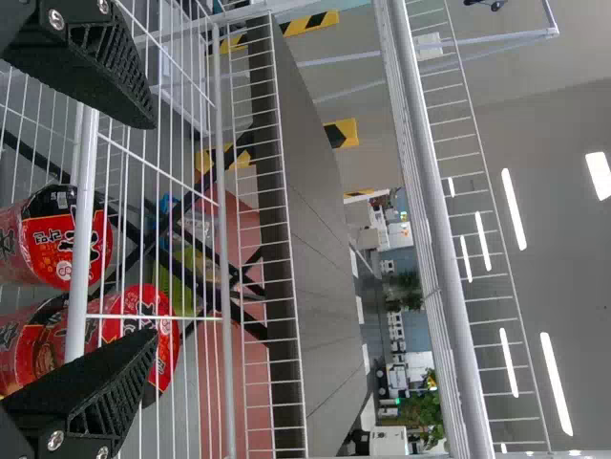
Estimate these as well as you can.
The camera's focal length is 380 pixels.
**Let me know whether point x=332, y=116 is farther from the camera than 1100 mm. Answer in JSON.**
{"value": true}

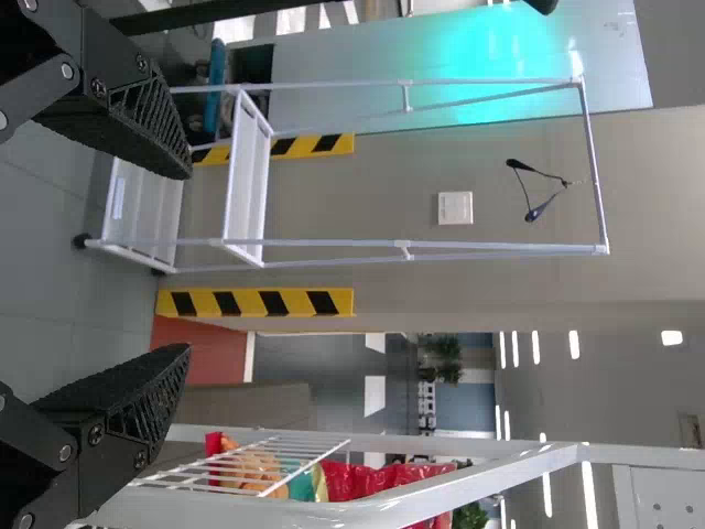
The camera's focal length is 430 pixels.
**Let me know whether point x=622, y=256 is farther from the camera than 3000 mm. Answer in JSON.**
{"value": false}

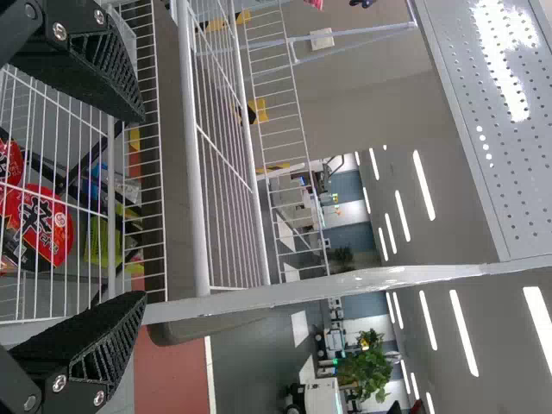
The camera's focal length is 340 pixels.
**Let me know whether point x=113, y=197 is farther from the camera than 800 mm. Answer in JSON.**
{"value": false}

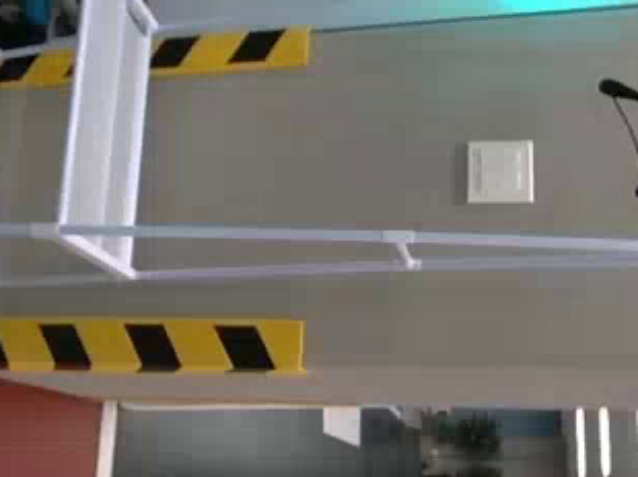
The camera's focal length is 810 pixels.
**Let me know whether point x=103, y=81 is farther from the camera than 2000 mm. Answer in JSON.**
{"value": false}

